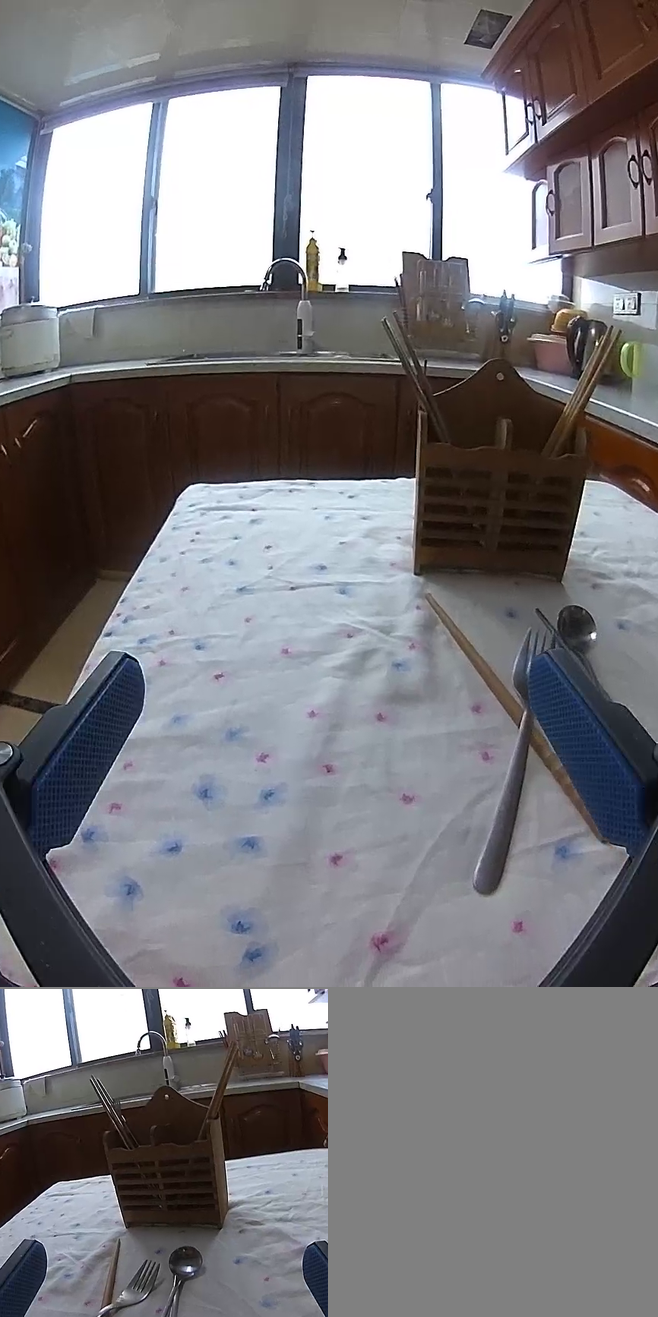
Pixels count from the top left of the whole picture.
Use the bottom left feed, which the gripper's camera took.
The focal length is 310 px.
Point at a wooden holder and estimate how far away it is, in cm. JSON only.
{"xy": [169, 1182], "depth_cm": 39.0}
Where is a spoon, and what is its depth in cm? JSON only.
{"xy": [186, 1262], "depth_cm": 29.5}
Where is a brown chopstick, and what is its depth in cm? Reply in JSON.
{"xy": [105, 1315], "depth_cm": 25.0}
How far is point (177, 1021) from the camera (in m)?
1.886
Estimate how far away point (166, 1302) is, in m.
0.263
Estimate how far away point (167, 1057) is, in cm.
176.7
